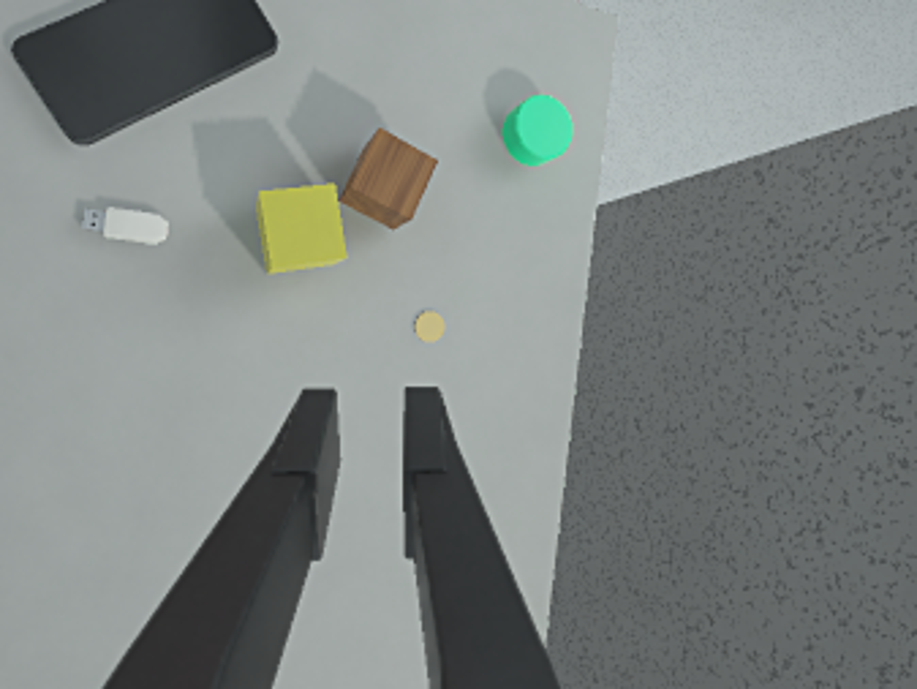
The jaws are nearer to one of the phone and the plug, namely the plug.
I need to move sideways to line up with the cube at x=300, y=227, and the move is 5.5 cm left.
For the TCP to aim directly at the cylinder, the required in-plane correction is 10.2 cm right and 5.8 cm up.
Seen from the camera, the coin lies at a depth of 41.5 cm.
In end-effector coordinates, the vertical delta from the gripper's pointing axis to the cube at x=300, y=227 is 0.5 cm up.
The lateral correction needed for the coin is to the right.
